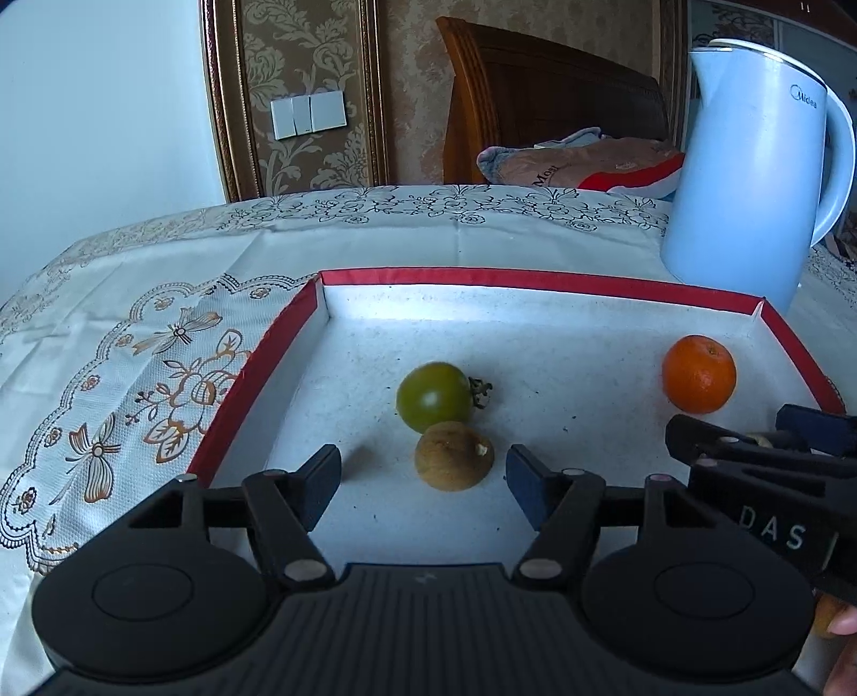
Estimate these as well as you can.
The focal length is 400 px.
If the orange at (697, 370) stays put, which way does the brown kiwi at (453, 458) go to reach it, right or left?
right

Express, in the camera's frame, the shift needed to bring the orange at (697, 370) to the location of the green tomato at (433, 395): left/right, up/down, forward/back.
left: 13.4 cm, down: 0.9 cm and forward: 0.0 cm

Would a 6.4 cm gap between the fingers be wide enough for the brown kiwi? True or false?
true

